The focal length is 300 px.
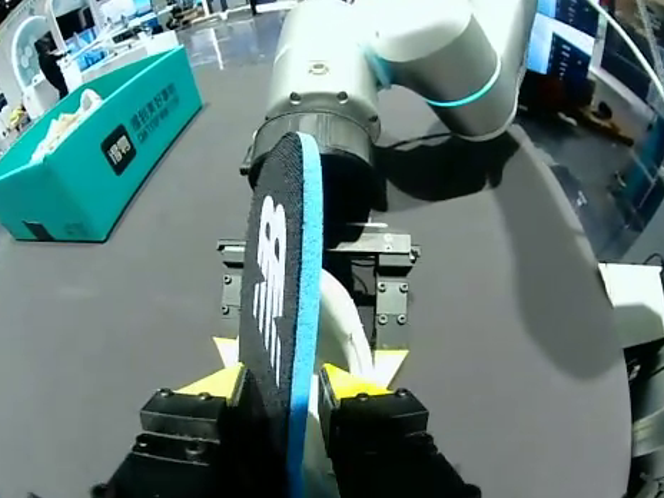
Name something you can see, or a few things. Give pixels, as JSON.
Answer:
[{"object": "insole", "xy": [279, 259]}]

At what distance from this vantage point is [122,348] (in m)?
0.223

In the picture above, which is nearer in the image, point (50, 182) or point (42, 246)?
point (50, 182)

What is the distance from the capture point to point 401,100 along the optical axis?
490 millimetres

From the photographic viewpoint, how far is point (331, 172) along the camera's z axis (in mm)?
190

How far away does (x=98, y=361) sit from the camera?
0.697 ft

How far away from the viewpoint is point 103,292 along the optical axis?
0.859ft

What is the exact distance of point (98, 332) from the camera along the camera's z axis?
0.232 metres

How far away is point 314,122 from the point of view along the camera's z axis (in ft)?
0.612

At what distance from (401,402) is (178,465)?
72 mm

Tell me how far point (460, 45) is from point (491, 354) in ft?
0.810

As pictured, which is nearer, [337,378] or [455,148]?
[337,378]

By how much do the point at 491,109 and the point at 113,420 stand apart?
1.467 ft

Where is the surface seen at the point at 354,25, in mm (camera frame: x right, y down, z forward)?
(28, -210, 228)

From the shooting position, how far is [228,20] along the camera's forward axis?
16.088ft

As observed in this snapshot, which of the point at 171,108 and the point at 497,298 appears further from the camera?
the point at 171,108

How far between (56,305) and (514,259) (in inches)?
20.57

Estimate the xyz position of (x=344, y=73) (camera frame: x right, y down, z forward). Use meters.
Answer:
(0.013, -0.134, 0.206)
